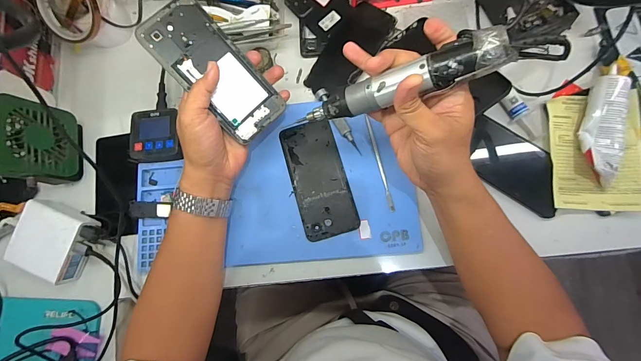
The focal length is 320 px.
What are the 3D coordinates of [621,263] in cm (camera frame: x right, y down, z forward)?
(100.2, 27.6, 106.9)

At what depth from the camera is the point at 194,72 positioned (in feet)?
1.165

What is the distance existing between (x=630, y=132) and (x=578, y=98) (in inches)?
2.84

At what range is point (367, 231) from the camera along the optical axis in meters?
0.423

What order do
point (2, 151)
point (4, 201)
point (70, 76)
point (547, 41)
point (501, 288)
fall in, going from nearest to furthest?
point (547, 41)
point (501, 288)
point (2, 151)
point (4, 201)
point (70, 76)

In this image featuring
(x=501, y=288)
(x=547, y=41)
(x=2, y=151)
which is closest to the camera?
(x=547, y=41)

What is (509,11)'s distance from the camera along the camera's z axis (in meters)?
0.461

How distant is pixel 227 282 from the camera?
430 millimetres

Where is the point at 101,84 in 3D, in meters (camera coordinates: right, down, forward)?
(-0.347, -0.151, 0.509)

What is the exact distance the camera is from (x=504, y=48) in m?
0.255

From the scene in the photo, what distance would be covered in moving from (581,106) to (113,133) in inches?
25.90

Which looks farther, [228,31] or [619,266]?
[619,266]

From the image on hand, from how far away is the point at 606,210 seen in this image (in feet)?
1.331

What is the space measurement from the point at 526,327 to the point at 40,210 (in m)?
0.606

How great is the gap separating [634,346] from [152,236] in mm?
1501

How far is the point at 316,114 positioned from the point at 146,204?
0.272 m

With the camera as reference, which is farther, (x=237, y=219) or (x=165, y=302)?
(x=237, y=219)

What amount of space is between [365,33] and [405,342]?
46.0cm

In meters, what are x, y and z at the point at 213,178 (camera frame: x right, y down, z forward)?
(-0.120, -0.002, 0.360)

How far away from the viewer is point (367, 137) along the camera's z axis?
44.4 cm

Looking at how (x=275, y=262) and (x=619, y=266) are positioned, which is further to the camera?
(x=619, y=266)

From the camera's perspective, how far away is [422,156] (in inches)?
11.41

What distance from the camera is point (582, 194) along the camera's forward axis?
0.409 m
